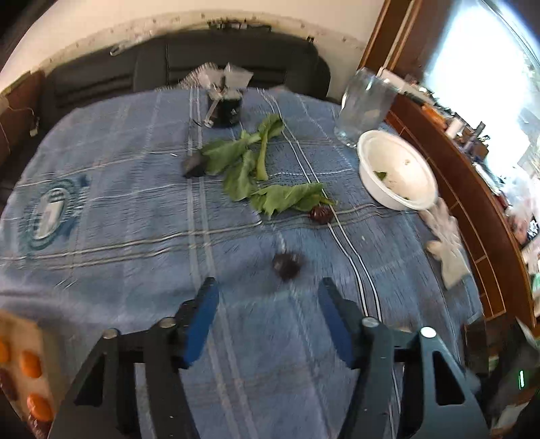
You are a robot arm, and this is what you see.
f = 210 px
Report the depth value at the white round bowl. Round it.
Around 27 cm.
